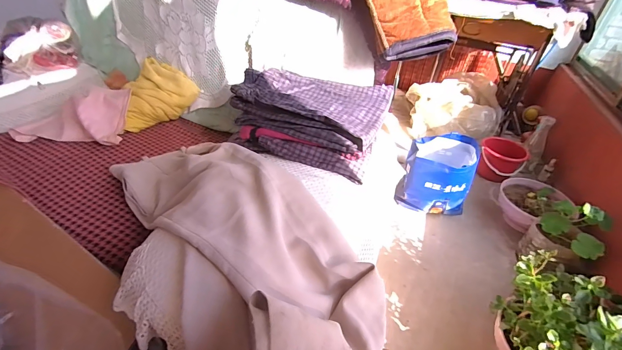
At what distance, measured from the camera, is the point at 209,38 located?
0.847 metres

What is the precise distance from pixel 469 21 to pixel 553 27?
409mm

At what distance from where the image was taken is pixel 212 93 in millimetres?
910

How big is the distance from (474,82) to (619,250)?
1.342 metres

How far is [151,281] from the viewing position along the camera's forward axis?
1.322 feet

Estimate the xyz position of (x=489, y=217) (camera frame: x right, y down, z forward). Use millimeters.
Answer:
(860, 205, 1463)

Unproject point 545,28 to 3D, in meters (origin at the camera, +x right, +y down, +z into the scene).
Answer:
(1.188, -0.742, 1.545)

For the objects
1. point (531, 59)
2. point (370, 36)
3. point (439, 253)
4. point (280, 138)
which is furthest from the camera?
point (531, 59)

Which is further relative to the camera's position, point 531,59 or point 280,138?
point 531,59

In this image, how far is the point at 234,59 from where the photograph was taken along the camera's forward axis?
844 millimetres

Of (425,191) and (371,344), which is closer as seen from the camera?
(371,344)

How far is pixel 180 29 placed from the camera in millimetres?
871

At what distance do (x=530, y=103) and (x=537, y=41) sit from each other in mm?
780

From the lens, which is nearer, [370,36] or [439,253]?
[370,36]

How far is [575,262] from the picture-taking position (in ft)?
4.023

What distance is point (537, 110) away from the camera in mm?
2080

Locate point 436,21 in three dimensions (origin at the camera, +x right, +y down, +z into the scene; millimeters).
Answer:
(240, -294, 582)

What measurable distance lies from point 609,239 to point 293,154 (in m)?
1.304

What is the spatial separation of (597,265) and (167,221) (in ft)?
4.788

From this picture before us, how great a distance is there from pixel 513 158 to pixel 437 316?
1042mm

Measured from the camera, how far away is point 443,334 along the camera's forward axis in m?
0.918

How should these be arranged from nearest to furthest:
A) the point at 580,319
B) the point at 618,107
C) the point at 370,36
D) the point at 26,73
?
the point at 370,36 < the point at 580,319 < the point at 26,73 < the point at 618,107

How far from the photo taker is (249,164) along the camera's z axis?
0.544 metres
